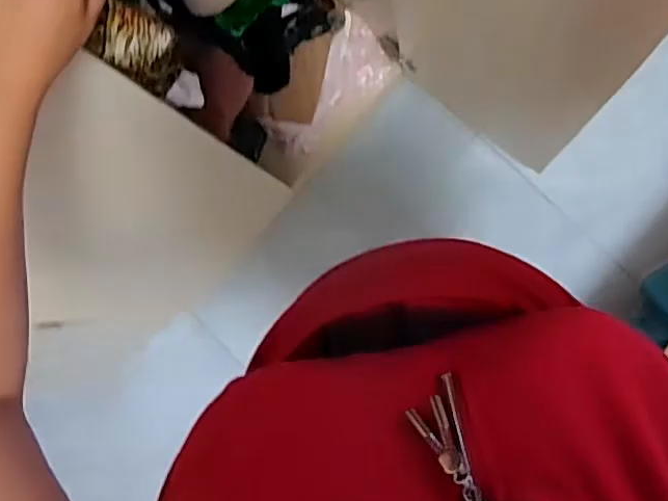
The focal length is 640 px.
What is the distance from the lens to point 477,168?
1.46 m

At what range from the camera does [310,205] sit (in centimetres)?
156.8

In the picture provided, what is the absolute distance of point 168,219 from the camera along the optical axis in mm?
962

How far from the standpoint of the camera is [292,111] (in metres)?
1.25

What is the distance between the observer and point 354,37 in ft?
4.41

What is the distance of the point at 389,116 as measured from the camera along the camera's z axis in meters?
1.46

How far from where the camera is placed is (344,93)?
1392 millimetres

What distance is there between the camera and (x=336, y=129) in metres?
1.46

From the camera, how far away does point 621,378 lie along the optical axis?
283mm
